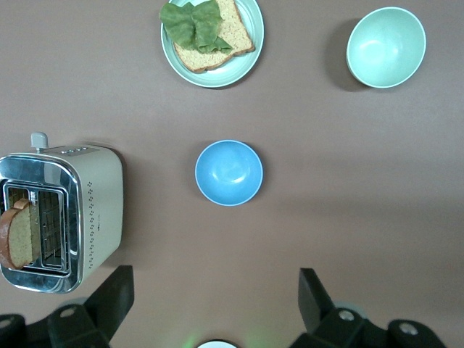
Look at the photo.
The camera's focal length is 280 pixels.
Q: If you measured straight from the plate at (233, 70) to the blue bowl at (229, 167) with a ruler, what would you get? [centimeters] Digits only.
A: 20
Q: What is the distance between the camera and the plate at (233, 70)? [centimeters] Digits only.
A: 56
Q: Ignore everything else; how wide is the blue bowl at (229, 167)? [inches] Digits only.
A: 5
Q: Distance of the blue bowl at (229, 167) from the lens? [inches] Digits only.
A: 24
